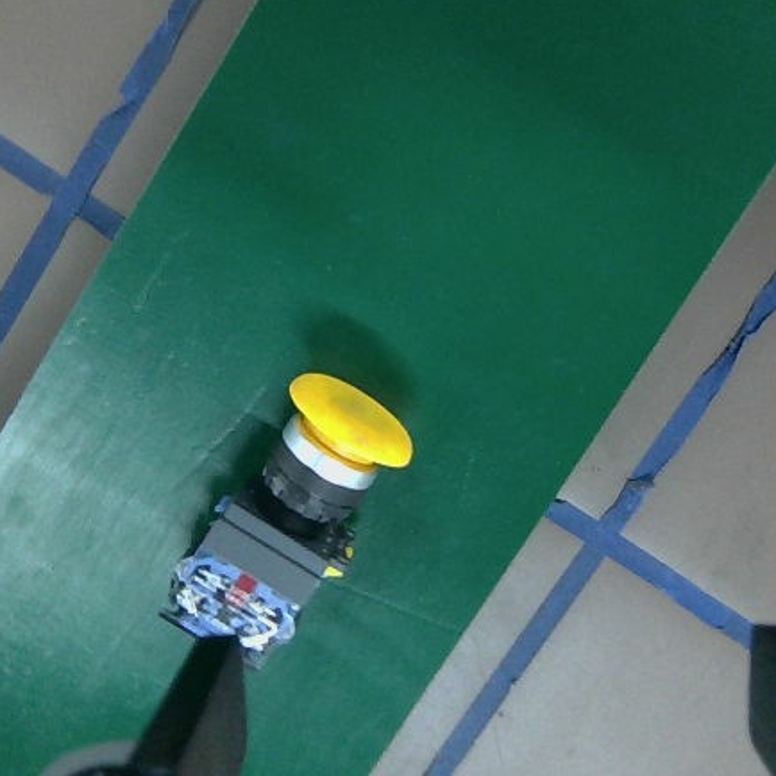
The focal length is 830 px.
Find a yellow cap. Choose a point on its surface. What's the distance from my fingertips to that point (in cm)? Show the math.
Where the fingertips would meet: pixel (490, 646), depth ≈ 16.0 cm
Yellow cap: pixel (360, 431), depth ≈ 23.4 cm
Forward = object depth - fingertip depth = 23.4 - 16.0 = 7.4 cm
Right of the fingertips ≈ -3.1 cm
Down from the fingertips ≈ -3.4 cm
Straight-line distance = √(forward² + right² + down²) = √(7.4² + (-3.1)² + (-3.4)²) = 8.7 cm
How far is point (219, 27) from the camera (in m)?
0.298
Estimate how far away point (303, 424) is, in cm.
23.9
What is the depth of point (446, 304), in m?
0.242
